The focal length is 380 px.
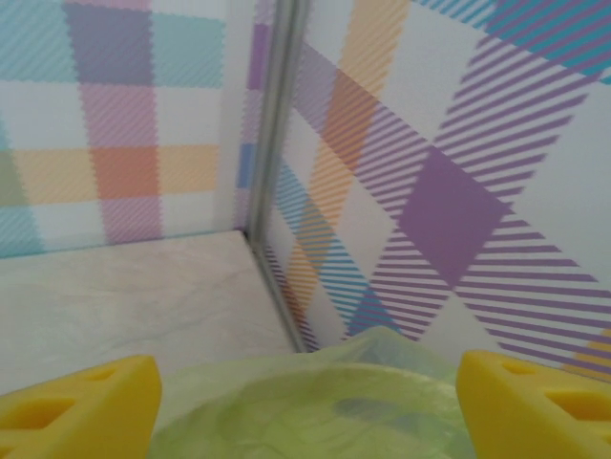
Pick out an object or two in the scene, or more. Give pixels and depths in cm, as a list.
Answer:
- bin (315, 403): 19.2 cm

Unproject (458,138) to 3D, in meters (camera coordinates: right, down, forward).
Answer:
(0.122, -0.072, 0.289)

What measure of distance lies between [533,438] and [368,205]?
13.83 inches

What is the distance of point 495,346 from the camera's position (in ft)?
0.919

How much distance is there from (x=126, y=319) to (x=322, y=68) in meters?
0.417

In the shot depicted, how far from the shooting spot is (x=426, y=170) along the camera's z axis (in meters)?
0.323

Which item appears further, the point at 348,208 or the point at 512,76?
the point at 348,208

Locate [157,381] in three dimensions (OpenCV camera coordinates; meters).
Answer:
(-0.036, 0.037, 0.093)

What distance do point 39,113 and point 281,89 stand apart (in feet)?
1.006

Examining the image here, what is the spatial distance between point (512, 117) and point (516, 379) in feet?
0.741

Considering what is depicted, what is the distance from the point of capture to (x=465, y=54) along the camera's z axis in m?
0.274

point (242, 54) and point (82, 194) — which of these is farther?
point (82, 194)

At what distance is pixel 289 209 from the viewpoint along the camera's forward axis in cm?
60.2

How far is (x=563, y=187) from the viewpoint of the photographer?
22.3 cm

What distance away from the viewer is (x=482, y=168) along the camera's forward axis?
27.3 cm

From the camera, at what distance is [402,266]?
368mm

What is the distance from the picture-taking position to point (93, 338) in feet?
1.568

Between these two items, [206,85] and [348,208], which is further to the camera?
[206,85]
